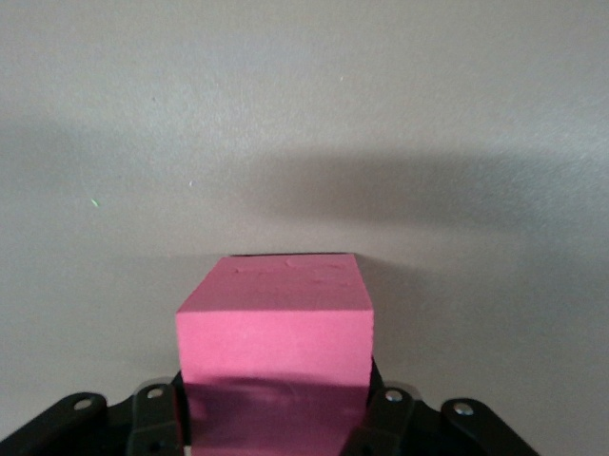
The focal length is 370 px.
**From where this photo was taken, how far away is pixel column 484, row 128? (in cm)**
15.7 cm

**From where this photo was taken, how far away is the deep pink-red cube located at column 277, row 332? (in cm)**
11.2 cm

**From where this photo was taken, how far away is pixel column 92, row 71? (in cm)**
16.3 cm

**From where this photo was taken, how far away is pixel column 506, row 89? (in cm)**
15.3 cm

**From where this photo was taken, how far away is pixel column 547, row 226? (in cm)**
16.3 cm

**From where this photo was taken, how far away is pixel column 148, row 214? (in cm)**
17.4 cm

